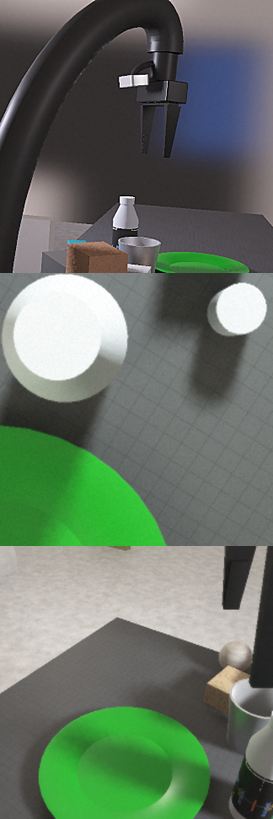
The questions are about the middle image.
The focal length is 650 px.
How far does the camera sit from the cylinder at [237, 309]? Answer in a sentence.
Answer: The photo places the cylinder at [237, 309] at a depth of 34.5 cm.
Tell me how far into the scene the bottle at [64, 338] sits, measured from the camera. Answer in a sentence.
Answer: The bottle at [64, 338] appears at a camera distance of 22.4 cm.
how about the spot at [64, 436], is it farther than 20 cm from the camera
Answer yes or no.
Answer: Yes
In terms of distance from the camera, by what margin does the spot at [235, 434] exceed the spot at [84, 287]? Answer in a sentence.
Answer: Compared with the spot at [84, 287], the spot at [235, 434] is farther from the lens by 12.4 cm.
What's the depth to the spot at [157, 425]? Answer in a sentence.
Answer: The camera sees the spot at [157, 425] at a depth of 37.9 cm.
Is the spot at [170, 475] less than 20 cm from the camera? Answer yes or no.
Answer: No
